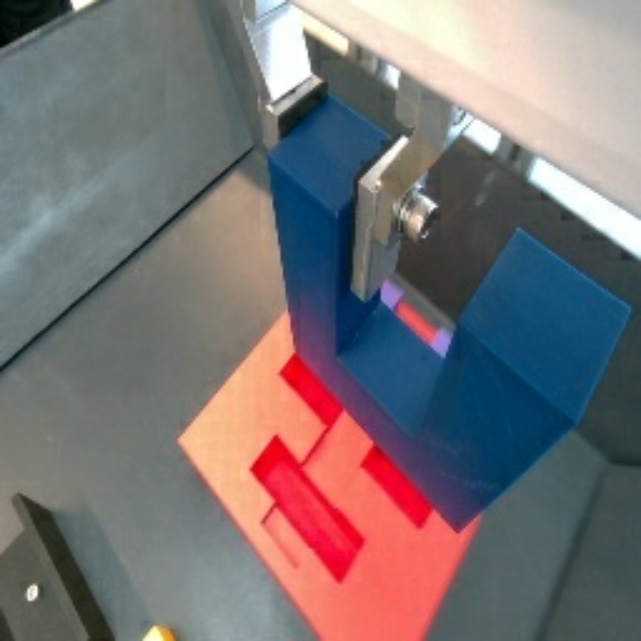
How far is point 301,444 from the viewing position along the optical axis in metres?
0.351

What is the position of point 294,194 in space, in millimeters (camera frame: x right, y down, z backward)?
(-6, -30, -124)

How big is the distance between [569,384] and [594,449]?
405 mm

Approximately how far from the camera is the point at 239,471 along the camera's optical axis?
0.341 meters

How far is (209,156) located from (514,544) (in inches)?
20.12

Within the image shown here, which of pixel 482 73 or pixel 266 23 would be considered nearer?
pixel 482 73

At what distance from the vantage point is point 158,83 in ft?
1.687

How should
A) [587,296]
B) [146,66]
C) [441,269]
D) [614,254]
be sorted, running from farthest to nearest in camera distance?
1. [146,66]
2. [441,269]
3. [614,254]
4. [587,296]

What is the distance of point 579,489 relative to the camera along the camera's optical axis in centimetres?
38.7

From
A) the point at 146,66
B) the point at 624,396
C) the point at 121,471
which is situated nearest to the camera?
the point at 624,396

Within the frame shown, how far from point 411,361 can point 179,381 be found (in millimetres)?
333

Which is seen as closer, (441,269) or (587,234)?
(587,234)

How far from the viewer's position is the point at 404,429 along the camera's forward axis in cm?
15.6

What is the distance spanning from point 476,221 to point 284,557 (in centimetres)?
28.7

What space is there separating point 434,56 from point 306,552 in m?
0.307

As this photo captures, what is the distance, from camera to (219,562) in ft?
1.180

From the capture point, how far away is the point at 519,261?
0.327 feet

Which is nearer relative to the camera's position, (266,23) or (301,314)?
(266,23)

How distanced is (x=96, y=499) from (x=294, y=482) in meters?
0.200

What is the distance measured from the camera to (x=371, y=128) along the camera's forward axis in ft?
0.411

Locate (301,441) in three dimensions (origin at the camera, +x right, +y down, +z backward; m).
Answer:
(-0.010, 0.082, -0.352)

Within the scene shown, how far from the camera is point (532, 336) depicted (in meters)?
0.092

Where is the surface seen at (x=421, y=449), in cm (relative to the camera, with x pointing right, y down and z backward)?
(4.3, 3.8, -15.4)
